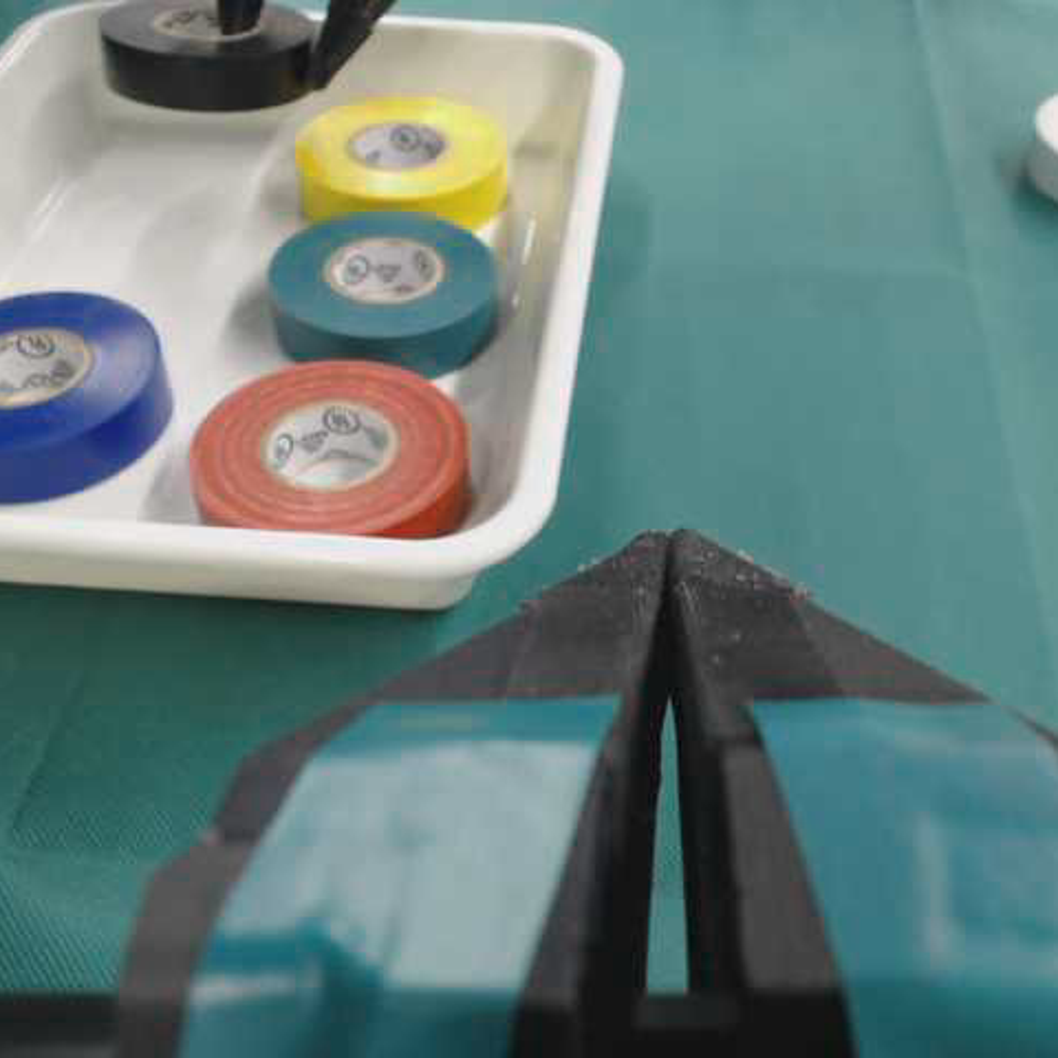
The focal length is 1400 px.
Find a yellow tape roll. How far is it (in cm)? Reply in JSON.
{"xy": [430, 155], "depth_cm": 46.2}
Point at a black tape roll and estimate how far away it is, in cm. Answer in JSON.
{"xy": [170, 56], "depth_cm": 42.8}
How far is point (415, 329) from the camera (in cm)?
39.6
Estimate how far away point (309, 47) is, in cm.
44.6
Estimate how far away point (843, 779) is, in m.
0.069
